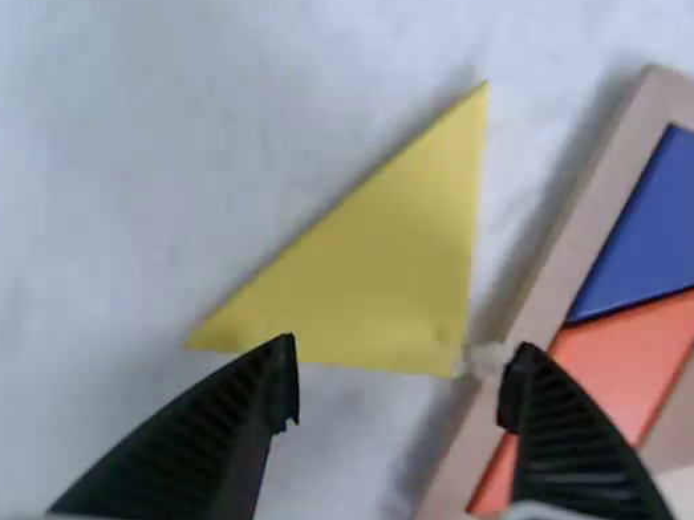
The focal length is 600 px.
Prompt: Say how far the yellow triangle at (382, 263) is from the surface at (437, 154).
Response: ~2.9 centimetres

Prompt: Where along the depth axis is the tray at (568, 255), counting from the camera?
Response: Its depth is about 13.7 centimetres.

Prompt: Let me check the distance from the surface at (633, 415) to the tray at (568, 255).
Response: Around 4.0 centimetres.

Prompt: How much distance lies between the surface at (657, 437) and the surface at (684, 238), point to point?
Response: Estimated: 4.7 centimetres.

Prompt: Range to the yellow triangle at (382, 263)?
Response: Looks like 14.4 centimetres.

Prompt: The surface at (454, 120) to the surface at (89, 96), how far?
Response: Roughly 8.8 centimetres in a straight line.

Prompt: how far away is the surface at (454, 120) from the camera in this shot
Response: Depth: 13.4 centimetres.

